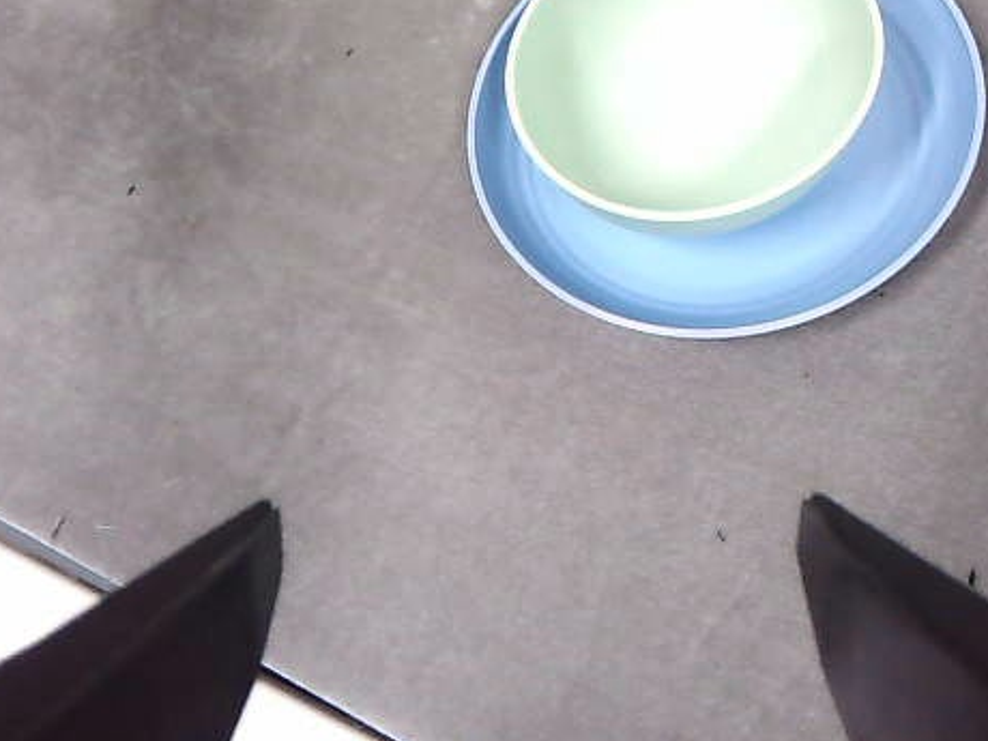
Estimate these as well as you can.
sensor-to-green bowl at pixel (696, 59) distance (cm): 42.2
gap fingertips the blue plate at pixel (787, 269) (cm): 26.8
the green bowl lateral side relative to the gripper: right
